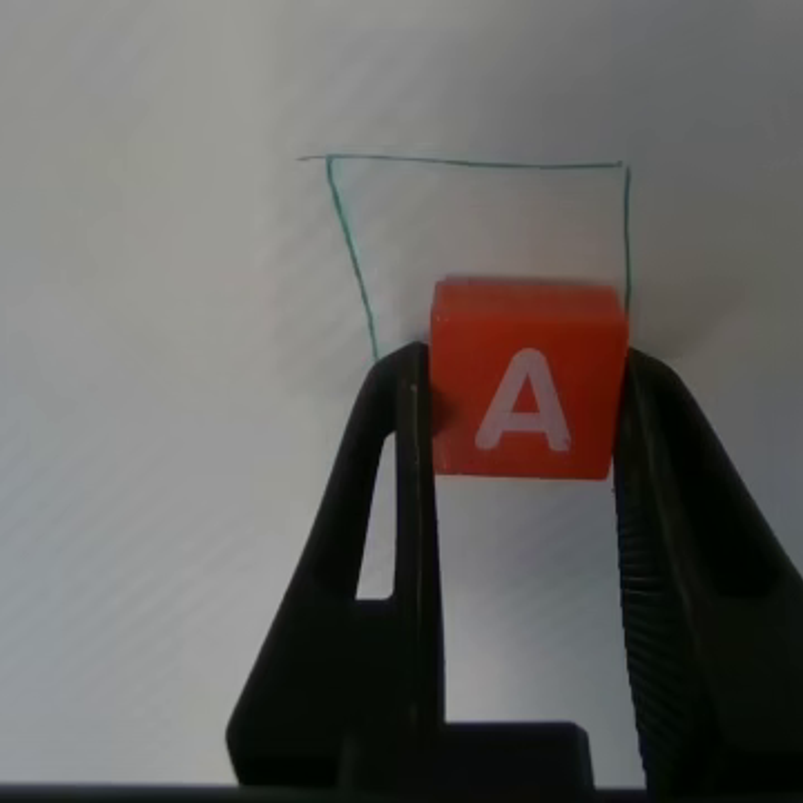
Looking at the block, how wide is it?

~0.029 metres

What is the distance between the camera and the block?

~0.106 metres

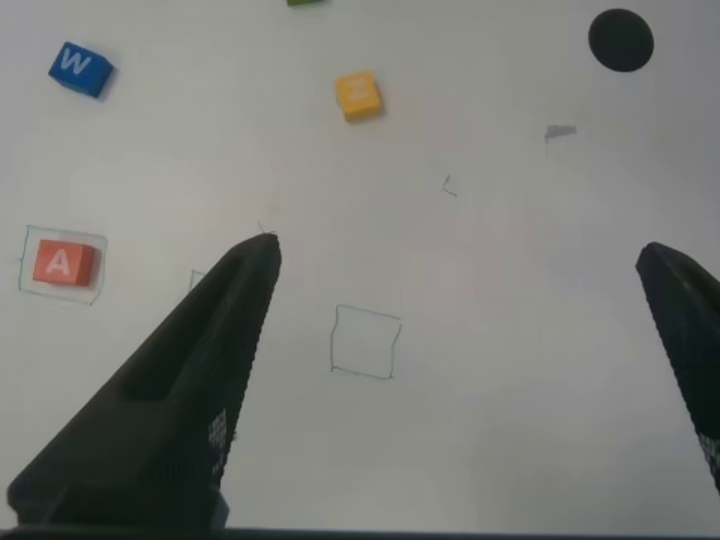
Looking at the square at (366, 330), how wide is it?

~0.046 metres

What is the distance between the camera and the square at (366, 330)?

~0.370 metres

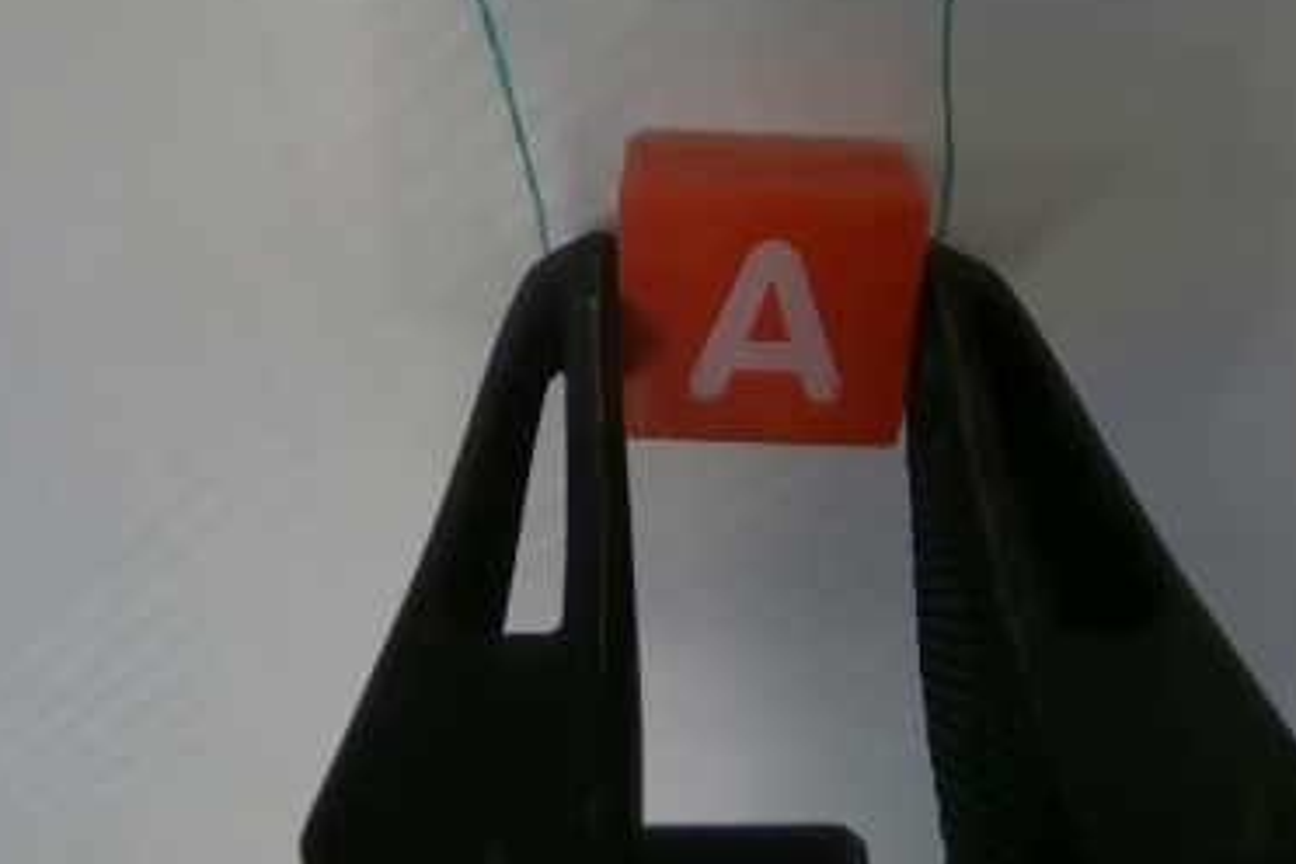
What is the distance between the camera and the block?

~0.106 metres

